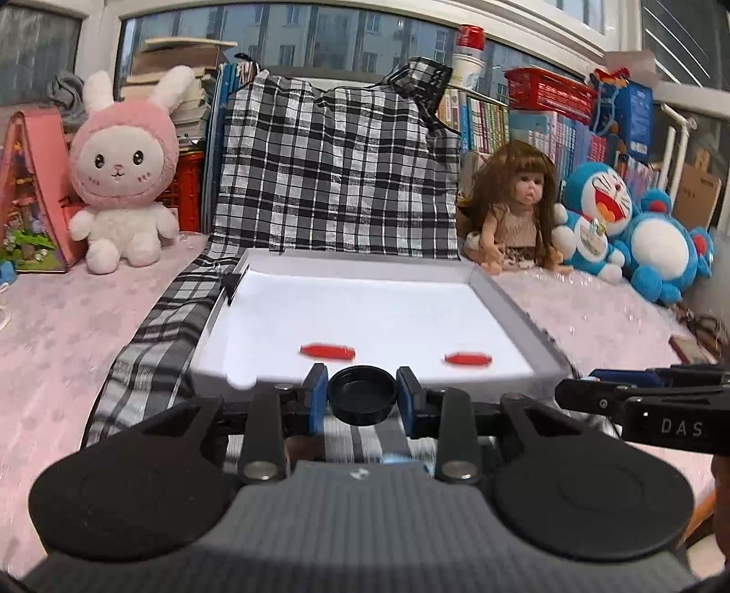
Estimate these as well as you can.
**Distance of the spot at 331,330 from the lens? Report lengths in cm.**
Approximately 32.2 cm.

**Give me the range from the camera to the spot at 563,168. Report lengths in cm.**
The camera is 63.6 cm from the spot at 563,168.

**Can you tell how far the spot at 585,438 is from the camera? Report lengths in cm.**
Depth: 6.0 cm.

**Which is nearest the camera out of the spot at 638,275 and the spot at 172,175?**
the spot at 172,175

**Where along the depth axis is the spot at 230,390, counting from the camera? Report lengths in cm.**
Roughly 20.7 cm from the viewpoint.

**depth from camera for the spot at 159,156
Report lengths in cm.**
Its depth is about 36.1 cm.

